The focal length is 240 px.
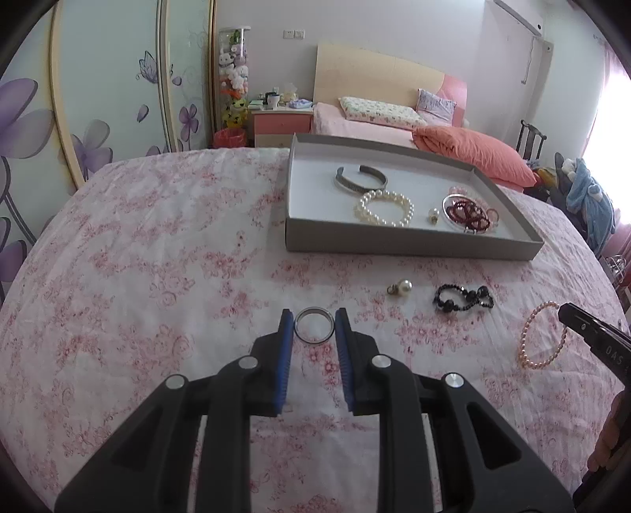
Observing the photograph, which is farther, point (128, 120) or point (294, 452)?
point (128, 120)

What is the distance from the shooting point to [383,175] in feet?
0.984

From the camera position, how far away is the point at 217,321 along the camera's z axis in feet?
0.499

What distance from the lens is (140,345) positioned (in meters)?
0.129

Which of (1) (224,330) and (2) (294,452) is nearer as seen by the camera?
(2) (294,452)

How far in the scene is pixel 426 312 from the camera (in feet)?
0.567

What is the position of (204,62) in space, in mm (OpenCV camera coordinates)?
(-863, -1536, 1290)

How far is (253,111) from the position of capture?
1.559 metres

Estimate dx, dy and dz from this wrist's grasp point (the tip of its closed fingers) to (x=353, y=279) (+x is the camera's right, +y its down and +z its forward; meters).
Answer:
(0.031, -0.017, 0.059)

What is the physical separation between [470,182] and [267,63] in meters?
2.008

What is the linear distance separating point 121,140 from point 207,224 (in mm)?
1015

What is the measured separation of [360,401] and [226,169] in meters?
0.313

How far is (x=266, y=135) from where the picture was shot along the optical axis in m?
1.707

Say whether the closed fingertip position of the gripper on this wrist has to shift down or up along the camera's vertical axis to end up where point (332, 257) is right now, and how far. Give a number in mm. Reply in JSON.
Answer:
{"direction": "up", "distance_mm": 35}

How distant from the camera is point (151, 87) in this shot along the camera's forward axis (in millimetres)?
805

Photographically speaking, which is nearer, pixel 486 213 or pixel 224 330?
pixel 224 330

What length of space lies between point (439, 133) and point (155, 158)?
133.5 centimetres

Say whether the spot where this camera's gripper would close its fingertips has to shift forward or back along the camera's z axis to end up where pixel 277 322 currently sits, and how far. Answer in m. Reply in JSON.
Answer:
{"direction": "forward", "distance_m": 0.027}

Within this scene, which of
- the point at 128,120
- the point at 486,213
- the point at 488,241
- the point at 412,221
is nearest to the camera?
the point at 488,241

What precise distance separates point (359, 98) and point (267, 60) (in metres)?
0.860

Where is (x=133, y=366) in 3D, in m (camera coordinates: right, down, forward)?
(-0.122, 0.073, 0.117)

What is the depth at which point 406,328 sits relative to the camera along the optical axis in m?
0.162

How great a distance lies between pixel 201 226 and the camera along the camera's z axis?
0.215m

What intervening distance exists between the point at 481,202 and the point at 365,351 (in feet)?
1.113

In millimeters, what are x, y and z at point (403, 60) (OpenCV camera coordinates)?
(772, -1711, 1473)

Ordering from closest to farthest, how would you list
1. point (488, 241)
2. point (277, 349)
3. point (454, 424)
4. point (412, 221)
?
point (454, 424) < point (277, 349) < point (488, 241) < point (412, 221)

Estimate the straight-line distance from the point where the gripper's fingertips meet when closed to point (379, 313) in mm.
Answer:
63
